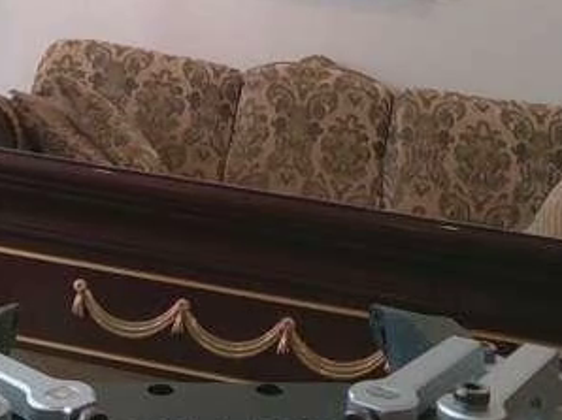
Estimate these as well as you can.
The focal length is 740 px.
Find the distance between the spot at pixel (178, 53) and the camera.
It's about 9.3ft away.

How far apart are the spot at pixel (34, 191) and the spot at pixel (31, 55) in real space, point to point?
Looks like 7.5ft.

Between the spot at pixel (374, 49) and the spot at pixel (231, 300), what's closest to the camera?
The spot at pixel (231, 300) is closer to the camera.

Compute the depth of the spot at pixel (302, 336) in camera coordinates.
Approximately 2.5ft.

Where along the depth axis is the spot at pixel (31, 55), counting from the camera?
9.3ft, roughly.

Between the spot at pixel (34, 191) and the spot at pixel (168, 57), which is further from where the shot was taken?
Probably the spot at pixel (168, 57).

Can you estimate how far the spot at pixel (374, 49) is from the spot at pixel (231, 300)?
Somewhere around 7.4ft.

